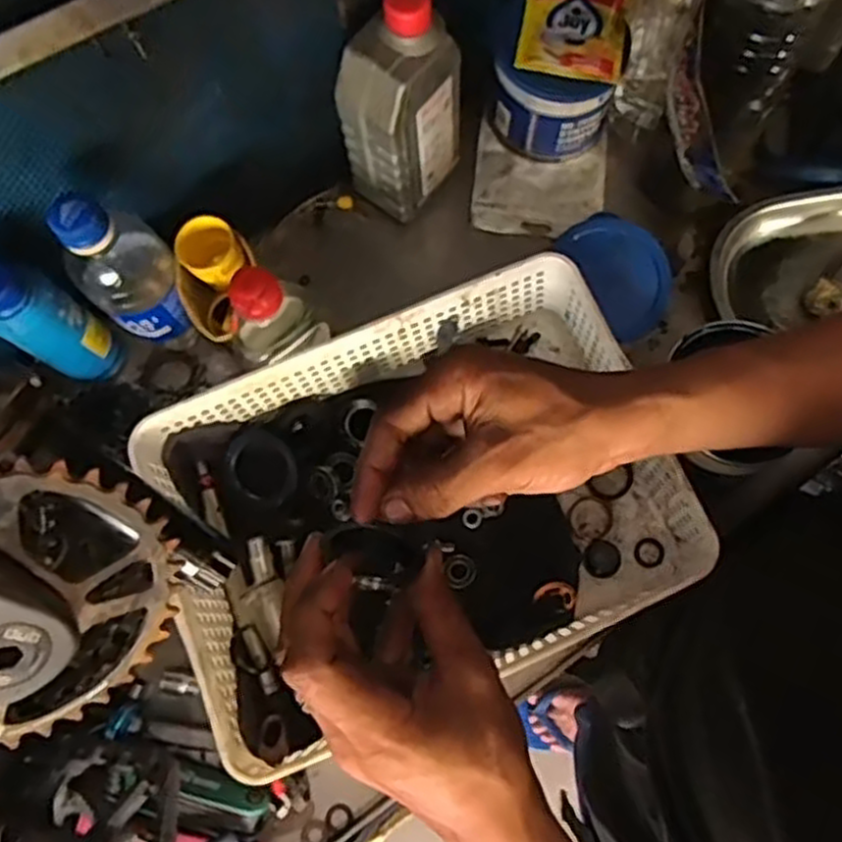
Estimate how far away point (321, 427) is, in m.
0.491
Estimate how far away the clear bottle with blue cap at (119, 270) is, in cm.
52.4
